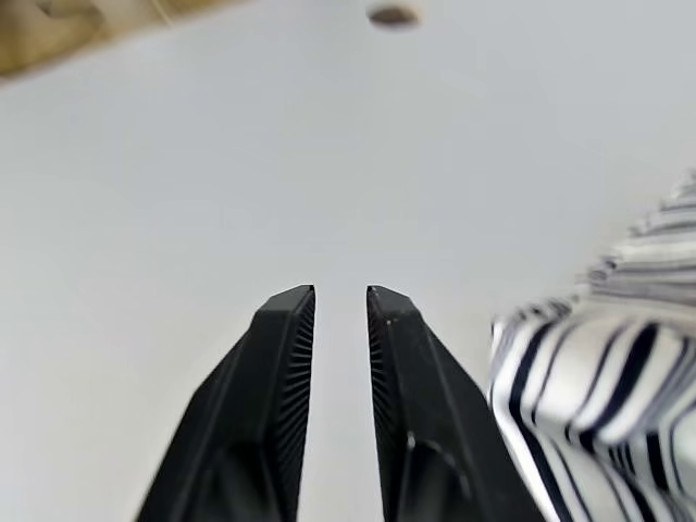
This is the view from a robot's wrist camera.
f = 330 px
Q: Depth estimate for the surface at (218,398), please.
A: 6.0 centimetres
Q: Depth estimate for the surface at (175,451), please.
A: 5.8 centimetres
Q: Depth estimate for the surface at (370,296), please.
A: 9.1 centimetres
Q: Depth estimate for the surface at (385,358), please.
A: 6.6 centimetres
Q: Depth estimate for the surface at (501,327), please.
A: 14.5 centimetres
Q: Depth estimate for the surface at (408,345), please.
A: 6.5 centimetres
